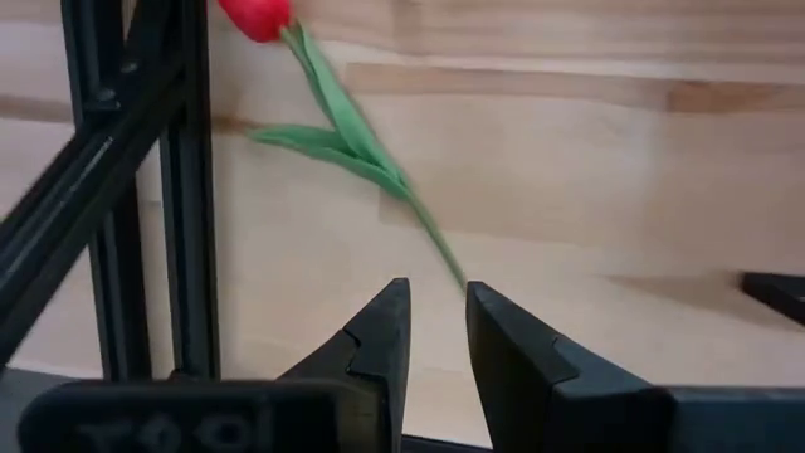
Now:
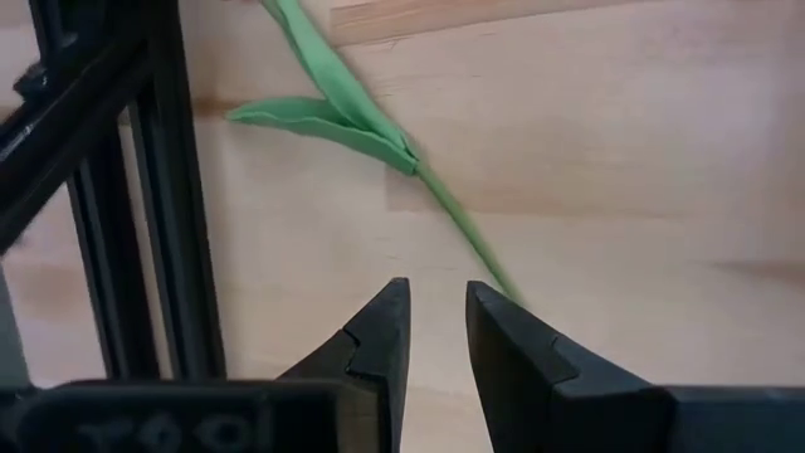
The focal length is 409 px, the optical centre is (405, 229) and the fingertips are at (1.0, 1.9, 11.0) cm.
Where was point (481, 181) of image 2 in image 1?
[453, 209]
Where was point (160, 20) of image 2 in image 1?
[196, 51]
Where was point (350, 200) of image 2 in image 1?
[348, 214]
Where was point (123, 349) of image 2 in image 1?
[123, 338]
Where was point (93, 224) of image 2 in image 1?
[106, 218]
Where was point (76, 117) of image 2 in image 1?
[135, 133]
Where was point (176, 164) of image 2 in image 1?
[196, 171]
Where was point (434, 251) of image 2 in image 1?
[413, 258]
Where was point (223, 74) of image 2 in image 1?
[244, 101]
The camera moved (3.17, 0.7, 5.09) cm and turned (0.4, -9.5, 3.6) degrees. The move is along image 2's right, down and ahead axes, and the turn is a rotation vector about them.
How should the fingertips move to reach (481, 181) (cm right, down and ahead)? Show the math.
Match in image 1: (453, 209)
Lens distortion: small
Without the rotation = (453, 209) rotated by (-0.4, 9.5, -3.6) degrees = (522, 206)
Disparity in x = 522 - 481 = 41 px
Pixels from centre = 522 - 405 = 117 px
Depth = (focal length * move right - pixels from centre * move ahead) / disparity = (409 * 3.17 - 117 * 5.09) / 41 = (1296.53 - 595.53) / 41 = 701 / 41 = 17.1 cm
Right of the camera = (x - centre x) * depth / focal length = (481 - 405) * 17.1 / 409 = 3.2 cm
Down from the camera = (y - centre y) * depth / focal length = (181 - 229) * 17.1 / 409 = -2.0 cm
From the fingertips = (right, down, depth) - fingertips = (3.2, -2.0, 17.1) - (1.0, 1.9, 11.0) = (2.2, -3.9, 6.1) cm
Would the fingertips close on that exact spot? no
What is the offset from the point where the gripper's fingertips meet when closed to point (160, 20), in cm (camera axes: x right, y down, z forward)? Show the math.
Match in image 1: (196, 51)
Lens distortion: small
Without the rotation = (196, 51) rotated by (-0.4, 9.5, -3.6) degrees = (266, 77)
Disparity in x = 266 - 160 = 106 px
Pixels from centre = 266 - 405 = -139 px
Depth = (focal length * move right - pixels from centre * move ahead) / disparity = (409 * 3.17 - (-139) * 5.09) / 106 = (1296.53 - (-707.51)) / 106 = 2004.04 / 106 = 18.9 cm
Right of the camera ~ -11.4 cm
Down from the camera ~ -9.8 cm
From the fingertips = (right, down, depth) - fingertips = (-11.4, -9.8, 18.9) - (1.0, 1.9, 11.0) = (-12.4, -11.7, 7.9) cm
Would the fingertips close on that exact spot? no
